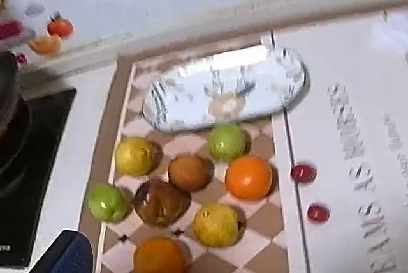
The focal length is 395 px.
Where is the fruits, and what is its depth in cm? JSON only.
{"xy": [249, 176], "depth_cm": 50.2}
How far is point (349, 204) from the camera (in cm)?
48.8
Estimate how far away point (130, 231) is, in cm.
52.7
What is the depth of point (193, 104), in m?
0.660
